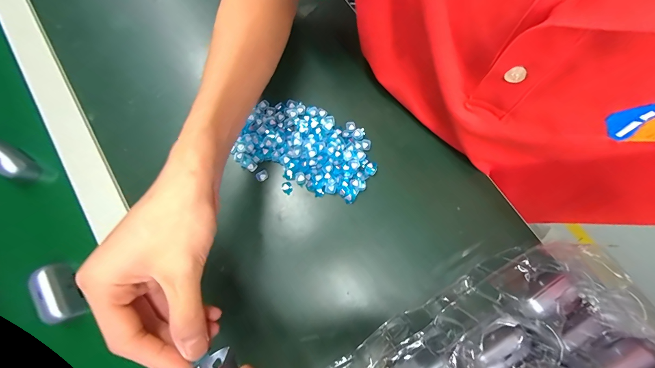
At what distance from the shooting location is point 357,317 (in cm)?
31.4

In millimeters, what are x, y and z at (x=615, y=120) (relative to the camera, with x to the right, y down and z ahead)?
(171, -37, 172)

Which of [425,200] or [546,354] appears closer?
[546,354]

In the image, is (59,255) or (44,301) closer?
(44,301)

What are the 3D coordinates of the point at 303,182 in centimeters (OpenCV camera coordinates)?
(-2.6, -0.2, 31.8)

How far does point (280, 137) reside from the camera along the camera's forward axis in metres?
0.325

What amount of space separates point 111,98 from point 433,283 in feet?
1.377

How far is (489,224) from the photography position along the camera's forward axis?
31.4cm

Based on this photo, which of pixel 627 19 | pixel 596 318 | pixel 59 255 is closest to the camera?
pixel 627 19

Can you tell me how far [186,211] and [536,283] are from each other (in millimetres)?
303

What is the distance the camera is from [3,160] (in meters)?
0.304

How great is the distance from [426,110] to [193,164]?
232 mm

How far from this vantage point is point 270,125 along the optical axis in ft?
1.076

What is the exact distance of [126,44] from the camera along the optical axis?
36.9cm

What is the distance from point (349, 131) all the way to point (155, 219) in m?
0.215

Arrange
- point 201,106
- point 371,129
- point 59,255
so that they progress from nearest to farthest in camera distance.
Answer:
point 201,106 < point 371,129 < point 59,255

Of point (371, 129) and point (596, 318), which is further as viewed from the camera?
point (371, 129)

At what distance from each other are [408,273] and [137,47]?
1.422ft

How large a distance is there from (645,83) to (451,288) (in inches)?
8.41

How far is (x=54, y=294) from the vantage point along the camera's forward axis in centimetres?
28.2

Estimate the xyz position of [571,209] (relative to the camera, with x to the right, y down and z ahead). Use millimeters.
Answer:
(214, 22, 254)

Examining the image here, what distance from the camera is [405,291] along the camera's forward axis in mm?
313

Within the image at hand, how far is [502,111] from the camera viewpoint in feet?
0.709
